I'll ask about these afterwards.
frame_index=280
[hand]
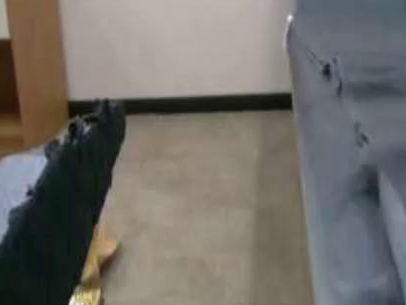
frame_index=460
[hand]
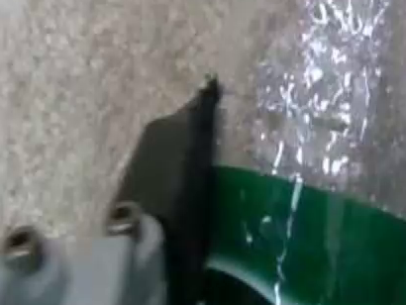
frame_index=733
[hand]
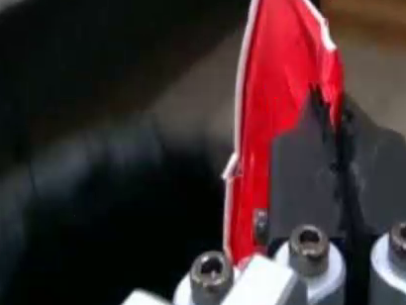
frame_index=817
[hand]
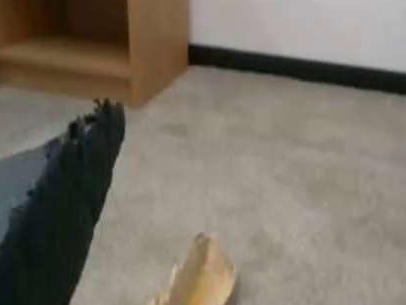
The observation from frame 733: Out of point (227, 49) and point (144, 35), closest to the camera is point (144, 35).
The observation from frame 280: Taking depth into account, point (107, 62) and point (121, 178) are 0.53 m apart.
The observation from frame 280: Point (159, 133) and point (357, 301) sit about 1.38 m from each other.
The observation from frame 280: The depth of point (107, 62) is 1.82 m.
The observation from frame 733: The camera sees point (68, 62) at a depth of 0.76 m.
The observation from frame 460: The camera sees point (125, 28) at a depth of 0.18 m.
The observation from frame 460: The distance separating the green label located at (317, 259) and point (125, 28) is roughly 0.11 m.
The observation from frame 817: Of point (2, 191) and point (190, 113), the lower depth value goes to point (2, 191).
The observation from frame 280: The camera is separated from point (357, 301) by 0.31 m.
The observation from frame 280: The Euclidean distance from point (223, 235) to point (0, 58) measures 1.09 m.
